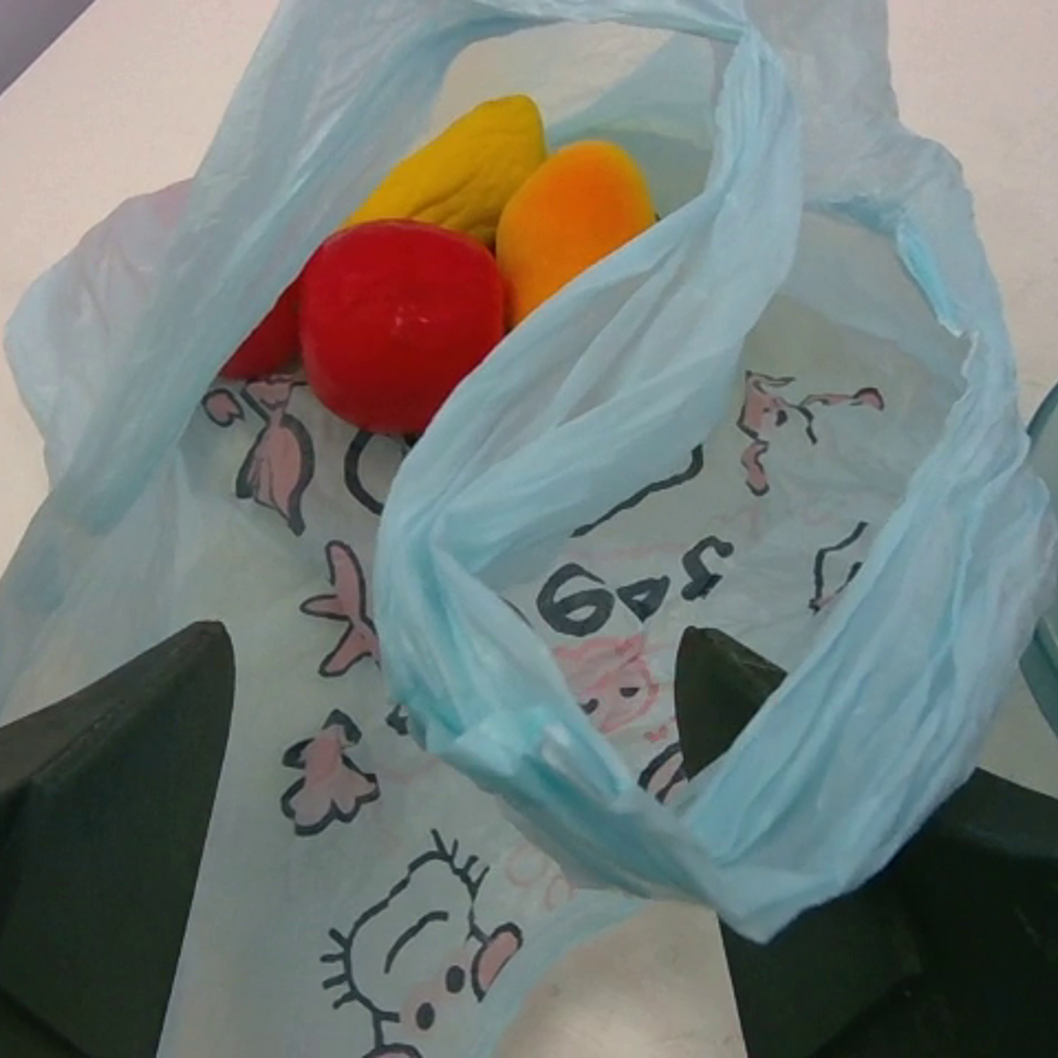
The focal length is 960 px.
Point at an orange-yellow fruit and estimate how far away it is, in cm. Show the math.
Location: (578, 210)
Endpoints: (500, 264), (635, 165)
Size in pixels = √((635 - 500)² + (264 - 165)²) = 167 px
True size ≈ 6.4 cm
Distance = focal length × true size / size in pixels = 960 × 6.4 / 167 = 36.8 cm
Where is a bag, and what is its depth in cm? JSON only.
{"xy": [331, 530], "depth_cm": 35.0}
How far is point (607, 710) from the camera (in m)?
0.269
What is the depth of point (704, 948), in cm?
27.0
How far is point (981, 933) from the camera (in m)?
0.062
